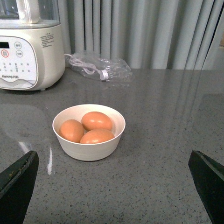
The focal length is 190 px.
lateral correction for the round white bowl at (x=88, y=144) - left
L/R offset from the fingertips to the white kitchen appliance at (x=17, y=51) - 190mm left
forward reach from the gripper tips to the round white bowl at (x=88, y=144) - 126mm
